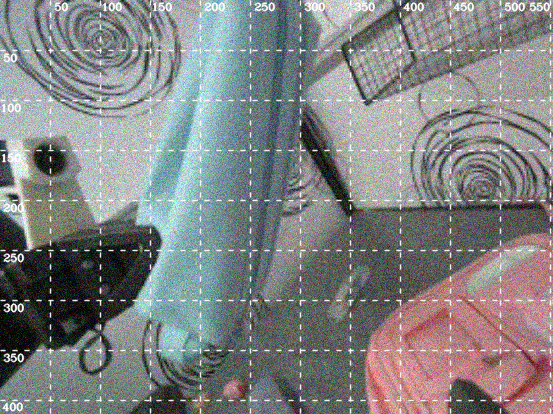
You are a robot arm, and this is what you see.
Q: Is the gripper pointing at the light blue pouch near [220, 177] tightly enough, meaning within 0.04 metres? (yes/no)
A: no
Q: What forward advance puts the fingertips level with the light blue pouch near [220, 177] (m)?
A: 0.106 metres forward.
